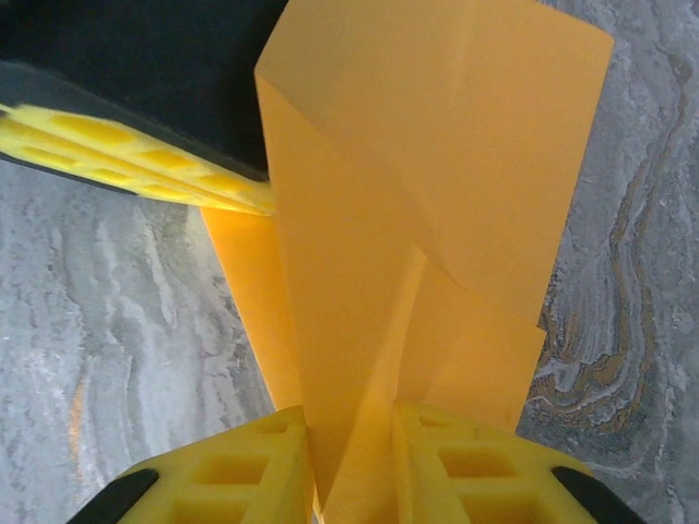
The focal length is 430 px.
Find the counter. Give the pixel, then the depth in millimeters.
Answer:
(109, 328), 104 millimeters

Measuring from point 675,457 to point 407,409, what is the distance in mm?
76

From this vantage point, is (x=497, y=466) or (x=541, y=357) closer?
(x=497, y=466)

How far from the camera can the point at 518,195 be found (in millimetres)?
106

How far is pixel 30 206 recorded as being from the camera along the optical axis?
0.362ft

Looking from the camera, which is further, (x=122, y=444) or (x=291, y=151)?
(x=122, y=444)

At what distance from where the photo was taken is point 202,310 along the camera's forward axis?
10.7 cm

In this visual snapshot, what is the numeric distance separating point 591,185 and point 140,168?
4.67 inches

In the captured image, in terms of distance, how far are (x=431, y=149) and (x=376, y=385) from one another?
0.177ft

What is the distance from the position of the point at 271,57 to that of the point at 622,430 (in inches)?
4.64

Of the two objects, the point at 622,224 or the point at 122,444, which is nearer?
the point at 122,444

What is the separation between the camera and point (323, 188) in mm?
81

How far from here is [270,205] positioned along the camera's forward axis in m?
0.093

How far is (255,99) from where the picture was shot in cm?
6.8

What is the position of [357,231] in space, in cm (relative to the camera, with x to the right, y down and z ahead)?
(0.1, -0.6, 8.6)

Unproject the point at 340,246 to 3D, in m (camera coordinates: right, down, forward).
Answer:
(-0.002, -0.003, 0.084)

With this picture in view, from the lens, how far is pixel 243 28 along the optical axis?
65 millimetres

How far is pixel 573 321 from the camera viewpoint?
0.371 feet
